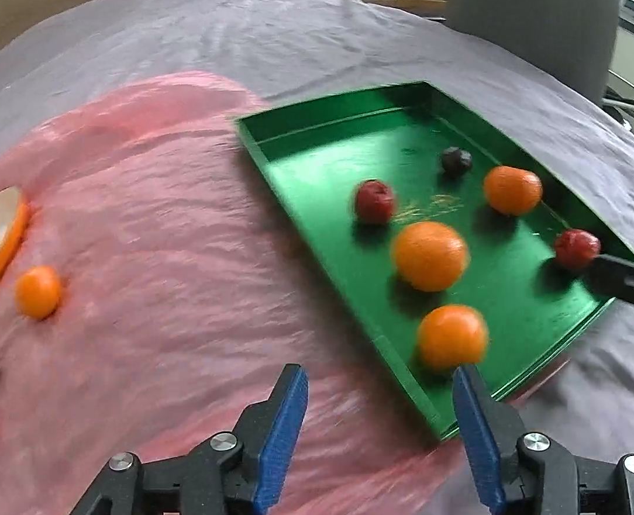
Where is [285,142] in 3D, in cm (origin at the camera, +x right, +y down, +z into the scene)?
(-3.2, -10.8, 33.0)

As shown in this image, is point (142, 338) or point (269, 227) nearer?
point (142, 338)

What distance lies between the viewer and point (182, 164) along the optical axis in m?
0.300

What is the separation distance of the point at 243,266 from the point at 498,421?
0.598 ft

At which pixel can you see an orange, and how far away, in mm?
[452,337], 169 mm

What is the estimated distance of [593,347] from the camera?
17.8 cm

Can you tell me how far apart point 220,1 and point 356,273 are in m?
1.017

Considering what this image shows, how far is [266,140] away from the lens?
33.1 cm

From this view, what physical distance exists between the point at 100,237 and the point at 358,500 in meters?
0.259

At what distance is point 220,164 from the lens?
0.297 metres

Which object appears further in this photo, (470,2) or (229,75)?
(470,2)

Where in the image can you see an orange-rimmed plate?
(1,248)

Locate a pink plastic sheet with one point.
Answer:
(141, 237)

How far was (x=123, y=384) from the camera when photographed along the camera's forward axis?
18.1 centimetres

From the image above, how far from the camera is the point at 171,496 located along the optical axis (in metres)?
0.065

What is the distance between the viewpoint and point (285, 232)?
0.247 metres

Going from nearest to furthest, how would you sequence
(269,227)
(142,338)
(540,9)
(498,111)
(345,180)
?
(142,338) < (269,227) < (345,180) < (498,111) < (540,9)

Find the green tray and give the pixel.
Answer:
[317,161]

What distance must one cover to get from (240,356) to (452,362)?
11.4 centimetres

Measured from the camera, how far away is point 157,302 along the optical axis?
0.696 ft

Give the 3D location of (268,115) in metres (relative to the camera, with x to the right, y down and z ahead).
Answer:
(-0.048, -0.132, 0.316)
